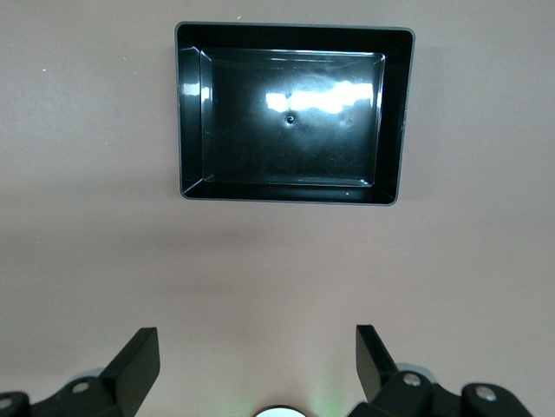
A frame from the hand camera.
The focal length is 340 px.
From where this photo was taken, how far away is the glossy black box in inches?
22.3

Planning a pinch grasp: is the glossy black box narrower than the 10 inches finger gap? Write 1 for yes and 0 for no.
0

